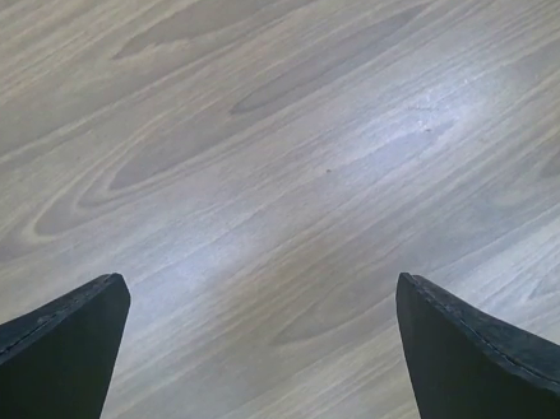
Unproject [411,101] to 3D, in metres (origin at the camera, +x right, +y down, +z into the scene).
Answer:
(0.090, -0.074, 0.343)

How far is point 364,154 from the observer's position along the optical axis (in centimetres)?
33.9

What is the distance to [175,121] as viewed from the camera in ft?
1.11

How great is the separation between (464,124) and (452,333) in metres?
0.27

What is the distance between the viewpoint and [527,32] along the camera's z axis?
0.35m

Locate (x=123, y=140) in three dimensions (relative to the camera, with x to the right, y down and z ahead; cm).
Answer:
(-10.5, -4.6, 33.5)

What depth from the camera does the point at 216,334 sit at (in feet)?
1.07

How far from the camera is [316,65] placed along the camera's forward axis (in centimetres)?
34.3

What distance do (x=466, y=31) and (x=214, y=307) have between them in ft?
0.84

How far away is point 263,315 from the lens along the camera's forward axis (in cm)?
32.8

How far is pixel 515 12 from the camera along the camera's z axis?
35.1cm

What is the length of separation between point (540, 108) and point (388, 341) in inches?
7.56

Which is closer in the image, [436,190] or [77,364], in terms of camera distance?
[77,364]

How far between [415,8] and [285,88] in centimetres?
10.7

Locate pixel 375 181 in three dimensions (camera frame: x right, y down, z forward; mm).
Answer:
(64, -19, 337)

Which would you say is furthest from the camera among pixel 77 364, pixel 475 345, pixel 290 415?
pixel 290 415

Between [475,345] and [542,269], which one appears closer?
[475,345]

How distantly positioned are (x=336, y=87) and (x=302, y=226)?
0.319 feet

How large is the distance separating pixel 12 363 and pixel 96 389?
0.04m

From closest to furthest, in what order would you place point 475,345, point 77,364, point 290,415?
point 475,345 < point 77,364 < point 290,415

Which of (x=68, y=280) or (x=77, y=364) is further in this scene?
(x=68, y=280)

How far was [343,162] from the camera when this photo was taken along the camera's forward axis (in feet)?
1.11

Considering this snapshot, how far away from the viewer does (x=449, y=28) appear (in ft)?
1.14
